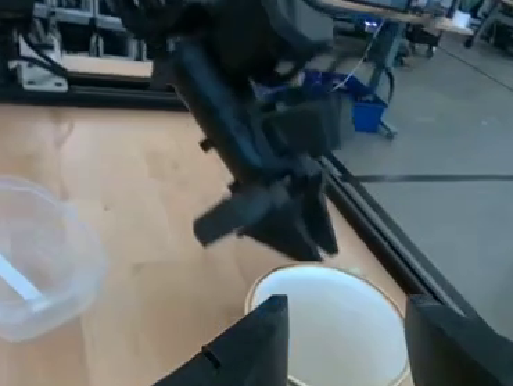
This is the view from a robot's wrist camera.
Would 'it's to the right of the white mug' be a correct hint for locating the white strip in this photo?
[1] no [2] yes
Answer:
[1] no
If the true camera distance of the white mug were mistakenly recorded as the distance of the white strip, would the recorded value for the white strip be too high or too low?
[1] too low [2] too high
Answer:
[1] too low
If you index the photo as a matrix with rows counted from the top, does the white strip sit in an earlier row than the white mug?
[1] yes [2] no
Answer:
[1] yes
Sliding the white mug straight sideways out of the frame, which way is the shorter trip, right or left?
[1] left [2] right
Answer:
[2] right
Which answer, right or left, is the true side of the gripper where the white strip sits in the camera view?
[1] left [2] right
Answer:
[1] left
